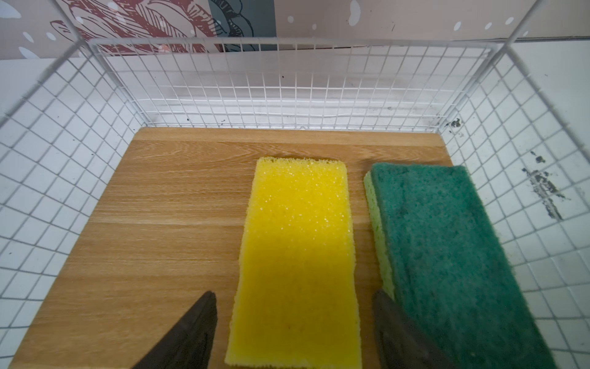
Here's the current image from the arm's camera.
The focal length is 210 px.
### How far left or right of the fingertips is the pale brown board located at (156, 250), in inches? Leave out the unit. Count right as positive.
-3.7

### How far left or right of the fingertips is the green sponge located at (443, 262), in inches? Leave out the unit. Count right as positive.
3.4

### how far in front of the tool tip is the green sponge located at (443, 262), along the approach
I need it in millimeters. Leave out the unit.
25

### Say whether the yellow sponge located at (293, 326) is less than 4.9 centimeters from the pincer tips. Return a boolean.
True

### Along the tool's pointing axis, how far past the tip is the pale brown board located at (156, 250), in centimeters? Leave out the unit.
4.6

